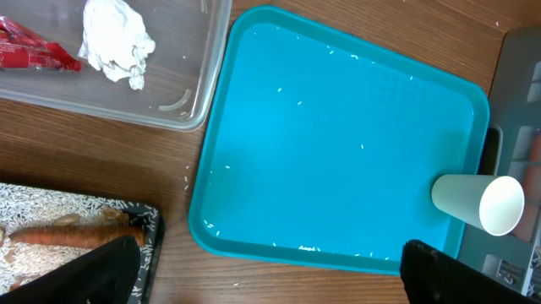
[request] Do you know how far the fingertips are from the red wrapper @ (35, 51)? Use a full sentence.
[reply] The distance separating the red wrapper @ (35, 51) from the fingertips is 29.1 cm.
[request] What distance lies between the crumpled white tissue @ (114, 38) and the tips of the gripper? Reply in plain English.
[reply] Distance from the fingertips to the crumpled white tissue @ (114, 38): 25.9 cm.
